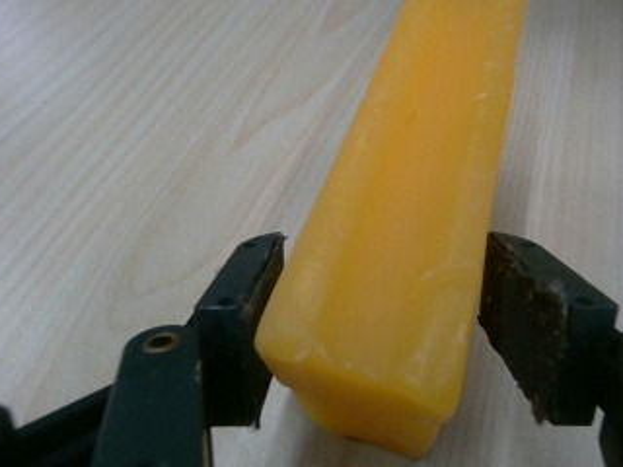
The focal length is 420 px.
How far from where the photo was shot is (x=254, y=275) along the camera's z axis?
0.082 m

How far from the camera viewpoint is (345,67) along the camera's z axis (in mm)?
202

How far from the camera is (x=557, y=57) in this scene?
193mm

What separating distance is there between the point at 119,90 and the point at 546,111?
7.70 inches

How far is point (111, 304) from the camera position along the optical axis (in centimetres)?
14.4

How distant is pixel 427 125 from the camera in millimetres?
99

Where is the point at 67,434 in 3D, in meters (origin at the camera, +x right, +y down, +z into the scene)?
(-0.035, 0.029, 0.064)

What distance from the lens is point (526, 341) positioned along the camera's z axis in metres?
0.077

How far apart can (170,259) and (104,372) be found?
0.040 metres

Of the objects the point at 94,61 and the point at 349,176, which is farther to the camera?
the point at 94,61

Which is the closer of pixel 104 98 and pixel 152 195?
pixel 152 195

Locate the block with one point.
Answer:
[425, 146]

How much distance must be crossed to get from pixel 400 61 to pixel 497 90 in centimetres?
2.2

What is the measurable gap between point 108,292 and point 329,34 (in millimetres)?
163

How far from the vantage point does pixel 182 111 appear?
19.6 centimetres

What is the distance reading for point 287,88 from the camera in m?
0.198

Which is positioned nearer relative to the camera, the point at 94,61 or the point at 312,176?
the point at 312,176

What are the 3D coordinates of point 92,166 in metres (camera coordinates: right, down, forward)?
(-0.089, -0.028, 0.182)
